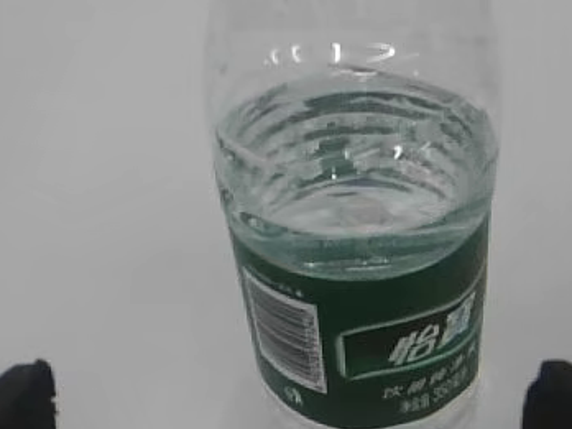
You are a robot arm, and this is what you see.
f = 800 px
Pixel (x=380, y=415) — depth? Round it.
Approx. 18 cm
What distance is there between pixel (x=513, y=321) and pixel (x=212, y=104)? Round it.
Approx. 17 cm
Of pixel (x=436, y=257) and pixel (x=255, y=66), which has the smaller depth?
Pixel (x=436, y=257)
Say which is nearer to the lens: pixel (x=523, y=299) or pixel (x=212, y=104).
Pixel (x=523, y=299)
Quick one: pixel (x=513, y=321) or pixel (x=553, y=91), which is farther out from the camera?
Pixel (x=553, y=91)
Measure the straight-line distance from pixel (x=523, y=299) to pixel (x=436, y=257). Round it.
Approx. 10 cm
